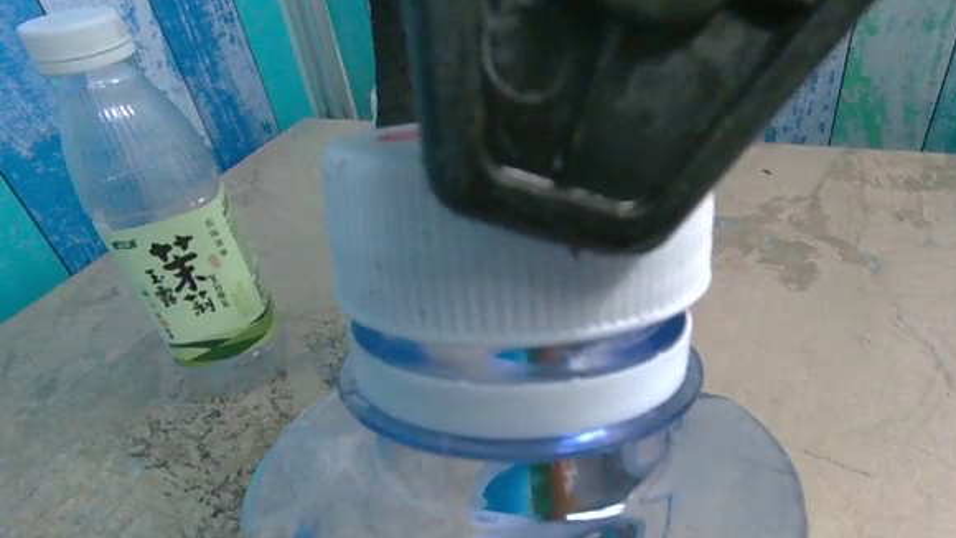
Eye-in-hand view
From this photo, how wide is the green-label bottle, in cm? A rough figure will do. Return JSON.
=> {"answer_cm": 6}
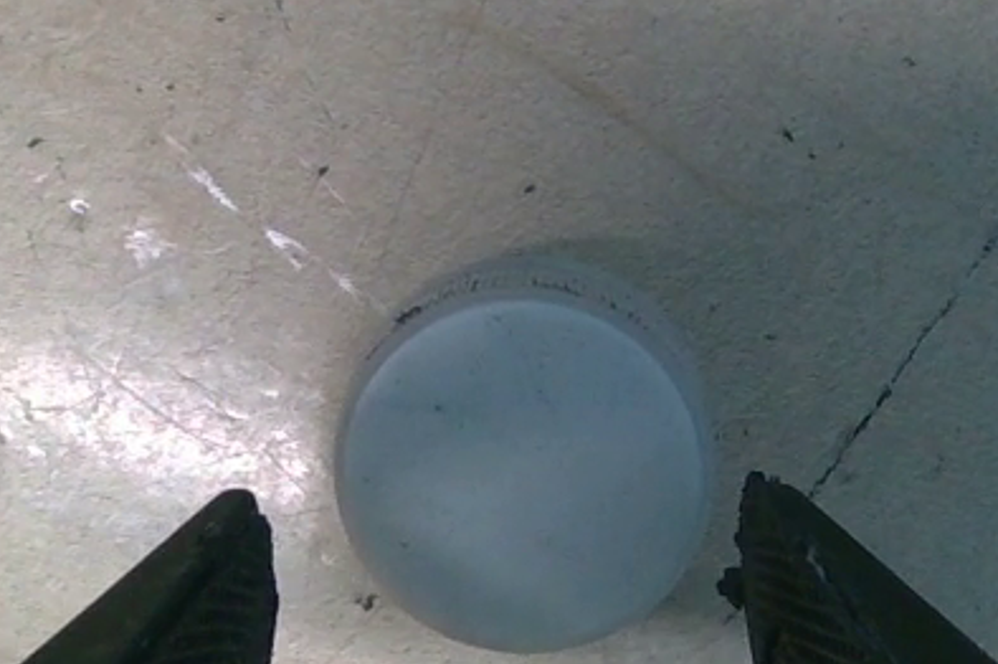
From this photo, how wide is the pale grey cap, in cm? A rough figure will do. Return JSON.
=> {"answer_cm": 4}
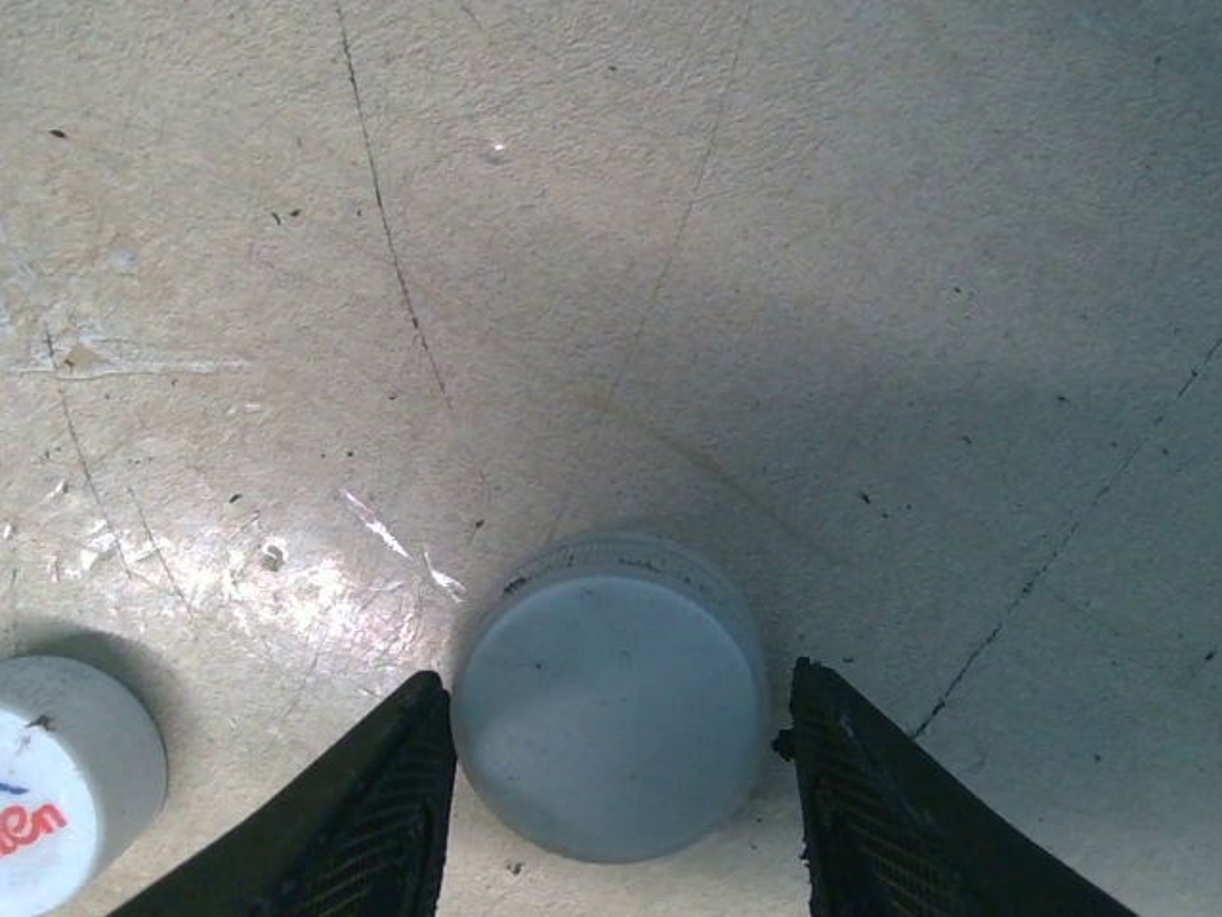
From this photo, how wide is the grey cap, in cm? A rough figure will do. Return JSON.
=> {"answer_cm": 4}
